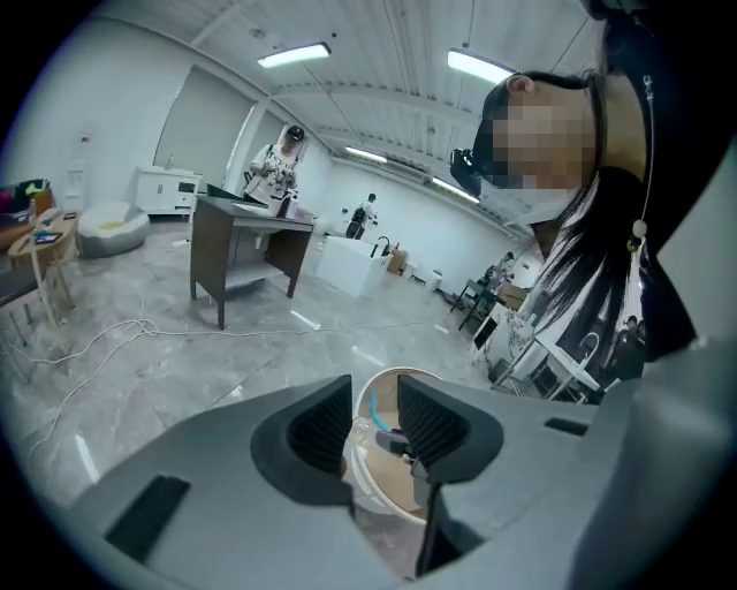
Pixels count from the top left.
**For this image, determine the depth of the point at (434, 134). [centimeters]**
218 cm

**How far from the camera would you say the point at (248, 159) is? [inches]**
100 in

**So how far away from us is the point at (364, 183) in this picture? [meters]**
4.55 m

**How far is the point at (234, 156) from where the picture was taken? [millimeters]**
2278 mm

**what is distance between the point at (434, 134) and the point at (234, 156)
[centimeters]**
365 cm

